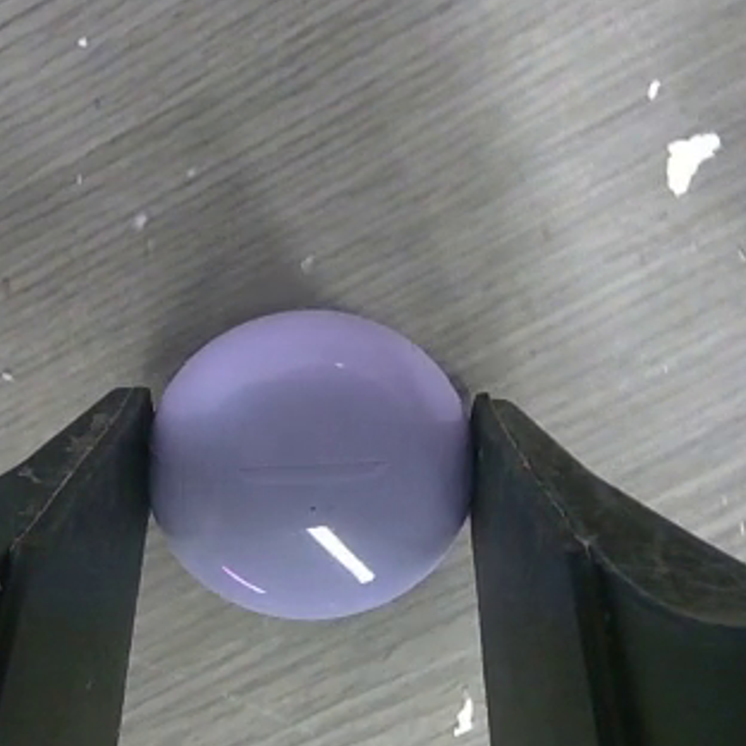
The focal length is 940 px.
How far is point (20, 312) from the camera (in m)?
0.154
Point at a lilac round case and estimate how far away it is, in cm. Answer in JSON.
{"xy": [312, 436], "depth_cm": 13.0}
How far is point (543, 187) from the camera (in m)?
0.149
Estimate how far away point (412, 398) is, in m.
0.133
